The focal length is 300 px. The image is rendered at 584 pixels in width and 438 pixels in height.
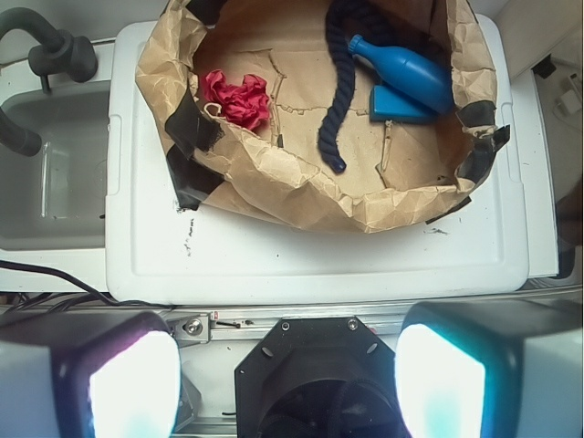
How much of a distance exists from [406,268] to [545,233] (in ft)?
0.505

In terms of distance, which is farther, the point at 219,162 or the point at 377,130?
the point at 377,130

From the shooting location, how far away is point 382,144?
0.290m

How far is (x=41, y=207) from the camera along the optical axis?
1.005 feet

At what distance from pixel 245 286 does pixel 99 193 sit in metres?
0.178

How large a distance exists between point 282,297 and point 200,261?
0.083 meters

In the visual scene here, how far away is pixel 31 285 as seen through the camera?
29.3cm

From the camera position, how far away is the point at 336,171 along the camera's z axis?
0.934 feet

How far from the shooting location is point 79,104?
310 mm

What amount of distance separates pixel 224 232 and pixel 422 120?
0.709 feet

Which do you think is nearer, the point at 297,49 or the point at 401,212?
the point at 401,212

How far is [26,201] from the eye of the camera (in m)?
0.306

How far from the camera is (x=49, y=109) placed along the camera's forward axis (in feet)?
1.027

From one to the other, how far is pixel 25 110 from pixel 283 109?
0.293m

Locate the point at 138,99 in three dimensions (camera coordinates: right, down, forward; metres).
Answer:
(-0.139, -0.125, 0.294)

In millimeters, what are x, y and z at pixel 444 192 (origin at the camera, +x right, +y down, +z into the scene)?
(107, -19, 189)

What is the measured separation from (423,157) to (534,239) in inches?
5.54

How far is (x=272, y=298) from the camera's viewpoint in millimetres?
276

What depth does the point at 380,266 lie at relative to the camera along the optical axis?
0.278 metres

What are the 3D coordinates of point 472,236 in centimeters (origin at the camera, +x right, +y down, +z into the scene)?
(18.7, 1.3, 28.0)

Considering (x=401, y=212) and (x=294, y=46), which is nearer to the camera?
(x=401, y=212)
